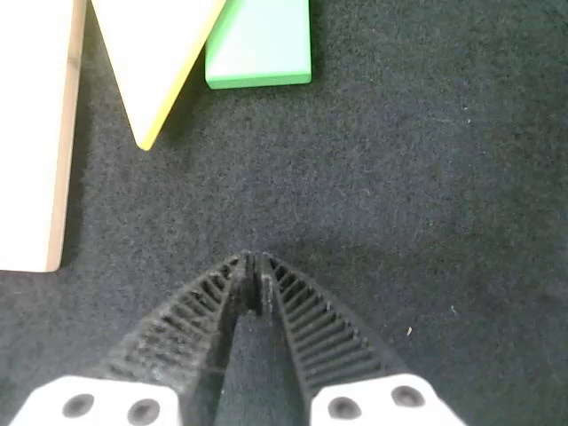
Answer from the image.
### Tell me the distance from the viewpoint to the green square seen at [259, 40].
It's 0.141m away.

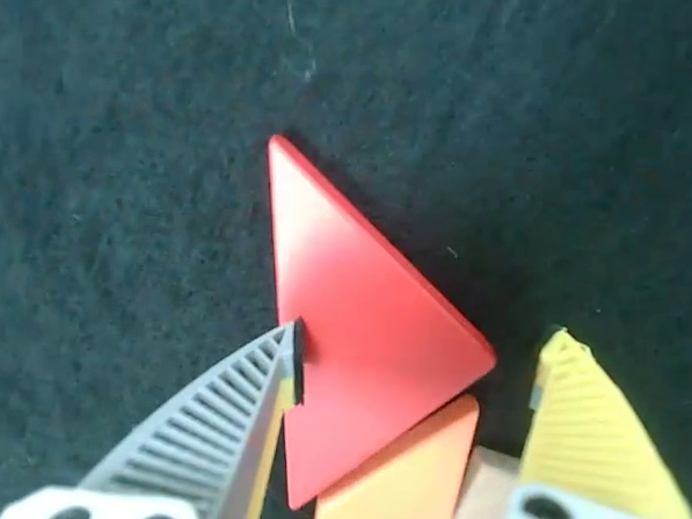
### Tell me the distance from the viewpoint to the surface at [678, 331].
It's 0.139m away.

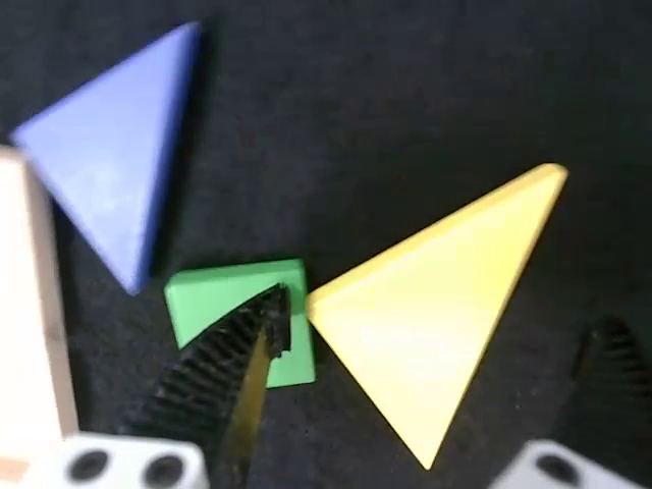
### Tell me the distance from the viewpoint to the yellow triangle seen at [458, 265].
It's 0.114m away.

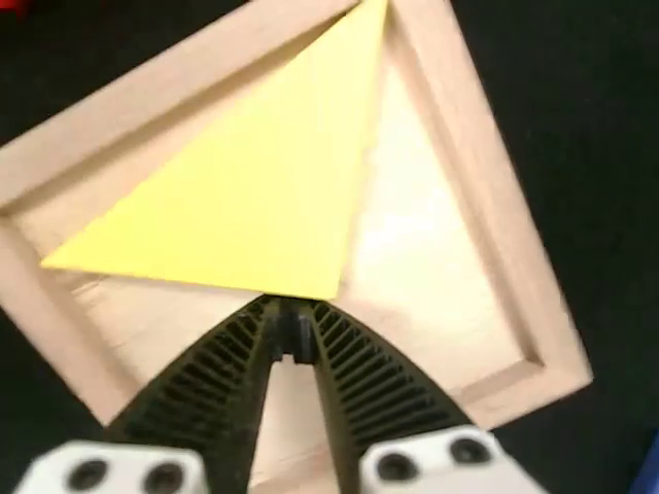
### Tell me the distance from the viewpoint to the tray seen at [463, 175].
It's 0.116m away.

